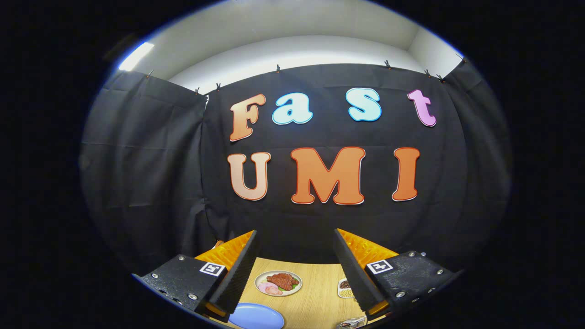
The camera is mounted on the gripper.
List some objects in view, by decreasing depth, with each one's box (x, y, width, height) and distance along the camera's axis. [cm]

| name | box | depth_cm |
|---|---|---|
| orange letter | [230, 94, 36, 48] | 83.8 |
| orange letter | [227, 152, 44, 49] | 83.5 |
| blue letter | [272, 93, 41, 32] | 74.5 |
| orange letter | [291, 147, 74, 58] | 66.2 |
| blue letter | [346, 88, 36, 34] | 63.9 |
| orange letter | [392, 148, 28, 54] | 57.8 |

